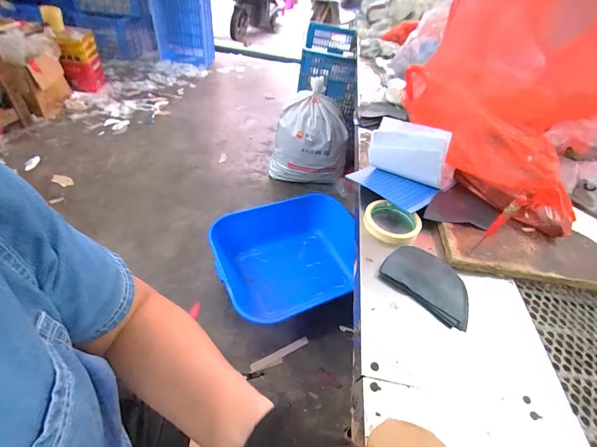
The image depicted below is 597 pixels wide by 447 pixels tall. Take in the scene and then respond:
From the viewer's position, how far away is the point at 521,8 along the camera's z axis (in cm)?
70.9

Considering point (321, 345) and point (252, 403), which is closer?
point (252, 403)

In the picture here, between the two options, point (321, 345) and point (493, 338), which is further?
point (321, 345)

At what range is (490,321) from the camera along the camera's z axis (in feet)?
1.352

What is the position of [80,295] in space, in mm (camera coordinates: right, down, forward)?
(-154, 51, 213)

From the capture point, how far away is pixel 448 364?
363mm

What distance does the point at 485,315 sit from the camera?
0.416 meters

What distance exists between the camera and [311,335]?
1.154 metres

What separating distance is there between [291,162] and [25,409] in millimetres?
1548

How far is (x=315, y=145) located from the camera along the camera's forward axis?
4.946 ft

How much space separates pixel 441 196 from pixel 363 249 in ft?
0.665

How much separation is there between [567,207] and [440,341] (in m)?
0.340

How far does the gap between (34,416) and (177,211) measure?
1427 millimetres

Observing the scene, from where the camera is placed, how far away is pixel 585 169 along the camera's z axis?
1.800 ft

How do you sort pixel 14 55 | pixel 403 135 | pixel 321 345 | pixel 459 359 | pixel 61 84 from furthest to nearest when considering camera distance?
1. pixel 61 84
2. pixel 14 55
3. pixel 321 345
4. pixel 403 135
5. pixel 459 359

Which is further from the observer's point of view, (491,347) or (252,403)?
(491,347)

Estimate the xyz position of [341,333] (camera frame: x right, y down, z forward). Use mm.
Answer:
(161, 412, 1129)

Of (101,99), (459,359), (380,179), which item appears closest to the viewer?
(459,359)

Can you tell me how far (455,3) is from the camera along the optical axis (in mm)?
552

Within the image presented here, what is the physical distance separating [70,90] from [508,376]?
8.757ft

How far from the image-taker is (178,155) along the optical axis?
174.3 cm

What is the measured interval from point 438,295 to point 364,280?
0.101m

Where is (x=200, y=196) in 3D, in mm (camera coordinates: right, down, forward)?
(-508, -141, 1563)
